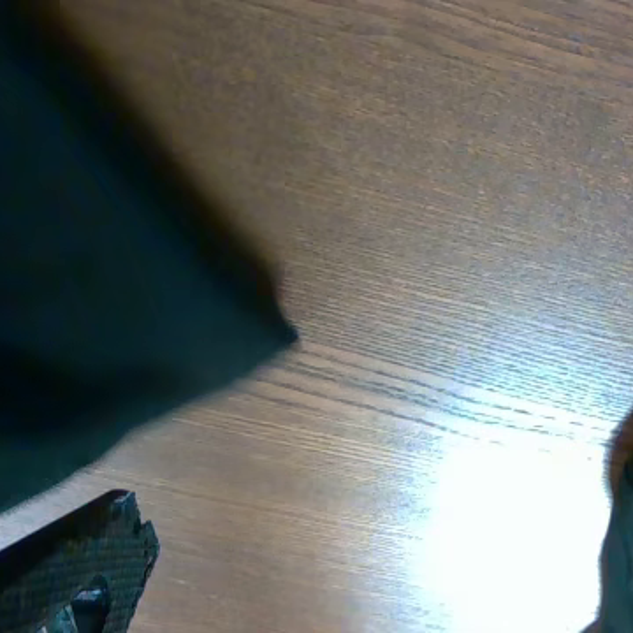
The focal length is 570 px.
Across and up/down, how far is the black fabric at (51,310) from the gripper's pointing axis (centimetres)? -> The in-plane displacement from the gripper axis to the black fabric at (51,310) amounts to 15.6 centimetres left and 3.4 centimetres down.
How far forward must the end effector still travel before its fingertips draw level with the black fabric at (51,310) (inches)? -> 6.4 inches forward.
